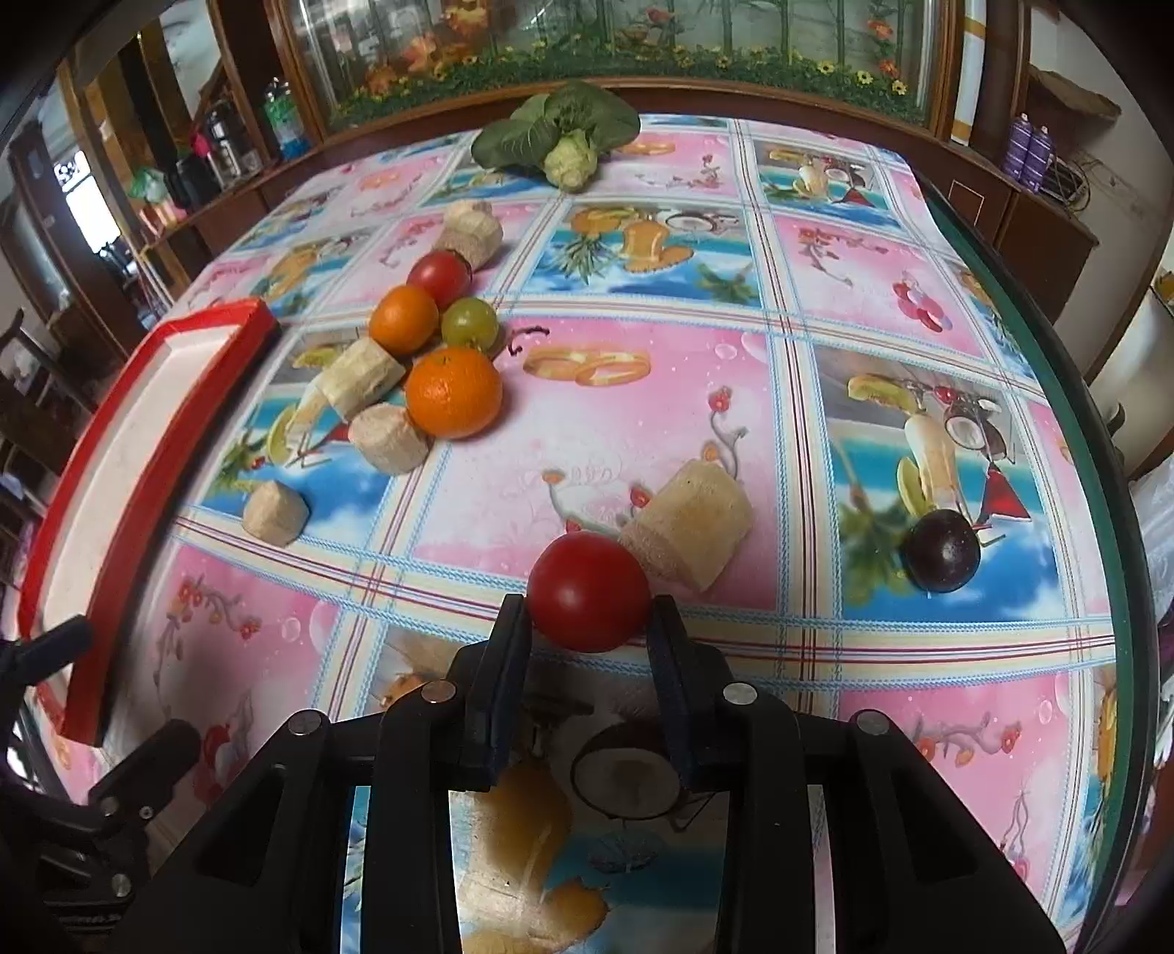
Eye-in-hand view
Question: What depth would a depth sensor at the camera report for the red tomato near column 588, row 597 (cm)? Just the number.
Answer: 10.2

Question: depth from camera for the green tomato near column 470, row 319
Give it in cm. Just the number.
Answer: 17.6

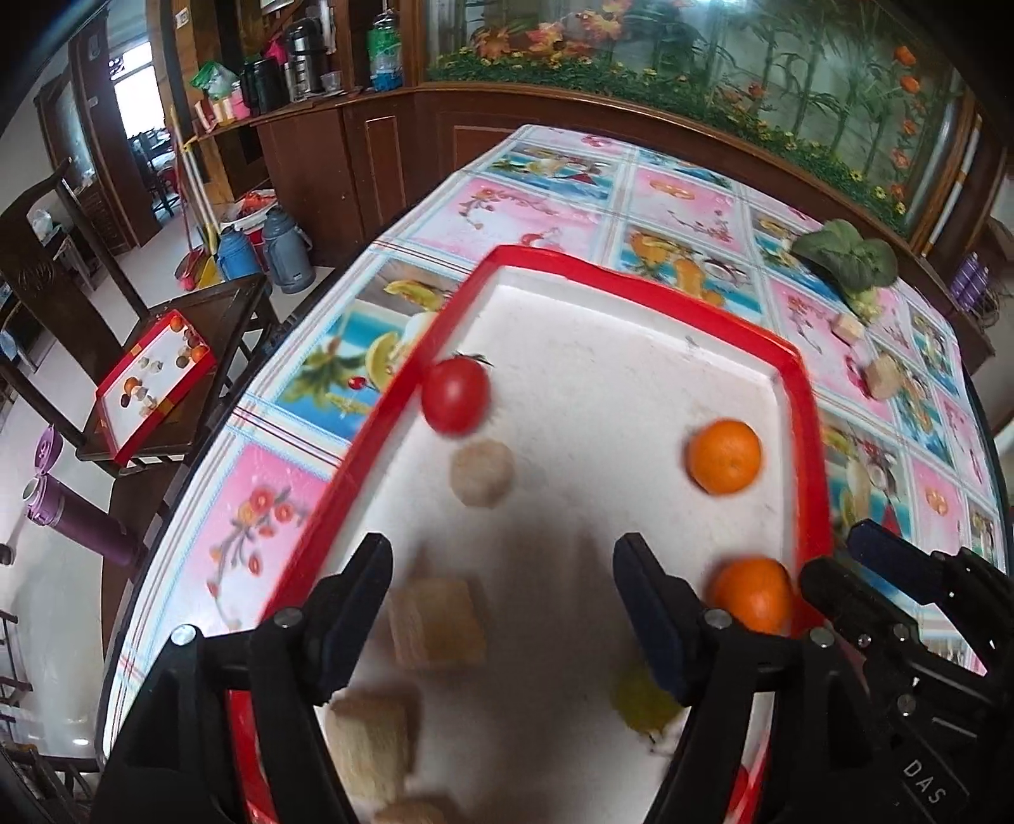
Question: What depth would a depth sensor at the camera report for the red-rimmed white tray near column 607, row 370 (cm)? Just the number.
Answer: 19.6

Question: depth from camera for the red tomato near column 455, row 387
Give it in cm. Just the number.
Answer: 15.6

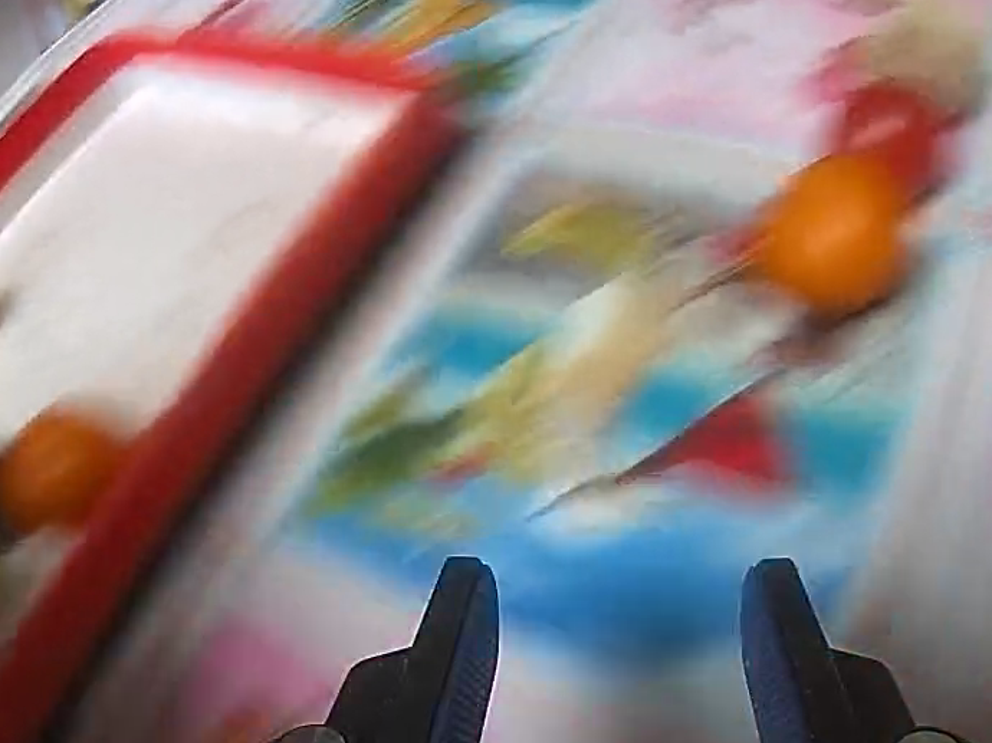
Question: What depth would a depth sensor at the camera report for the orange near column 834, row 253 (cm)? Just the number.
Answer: 17.9

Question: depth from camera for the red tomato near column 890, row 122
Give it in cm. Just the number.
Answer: 19.7

